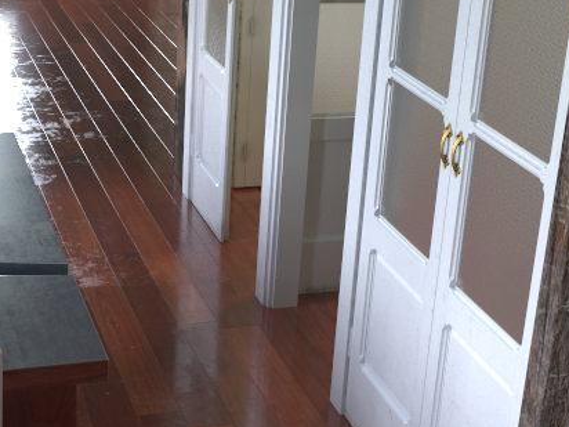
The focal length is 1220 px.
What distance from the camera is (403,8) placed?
3.36 meters

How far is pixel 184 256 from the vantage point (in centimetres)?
505

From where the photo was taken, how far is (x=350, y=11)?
4422 mm

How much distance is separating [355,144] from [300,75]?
0.72 meters

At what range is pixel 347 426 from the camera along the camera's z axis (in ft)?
12.8

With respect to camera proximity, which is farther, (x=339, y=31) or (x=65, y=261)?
(x=339, y=31)

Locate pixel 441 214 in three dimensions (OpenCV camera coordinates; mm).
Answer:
(408, 4, 3189)

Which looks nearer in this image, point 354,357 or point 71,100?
point 354,357

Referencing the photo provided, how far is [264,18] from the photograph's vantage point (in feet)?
18.2

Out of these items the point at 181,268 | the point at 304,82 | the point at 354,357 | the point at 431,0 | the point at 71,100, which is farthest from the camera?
the point at 71,100

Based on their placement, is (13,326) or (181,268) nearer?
(13,326)

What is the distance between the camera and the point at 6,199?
3728mm

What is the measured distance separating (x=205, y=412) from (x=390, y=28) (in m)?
1.37

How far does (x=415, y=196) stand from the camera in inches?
133

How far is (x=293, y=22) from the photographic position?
4246 mm

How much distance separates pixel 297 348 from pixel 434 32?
5.06ft

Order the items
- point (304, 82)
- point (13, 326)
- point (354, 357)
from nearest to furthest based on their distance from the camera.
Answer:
point (13, 326) → point (354, 357) → point (304, 82)

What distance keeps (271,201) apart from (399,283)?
3.64 ft

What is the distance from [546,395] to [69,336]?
1.22 metres

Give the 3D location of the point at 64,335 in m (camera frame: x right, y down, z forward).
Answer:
(-0.53, 0.29, 2.94)

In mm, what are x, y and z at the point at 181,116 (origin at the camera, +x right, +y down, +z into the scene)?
(-486, -456, 5767)

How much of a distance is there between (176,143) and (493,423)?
10.4 feet

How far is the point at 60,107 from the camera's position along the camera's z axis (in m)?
6.87
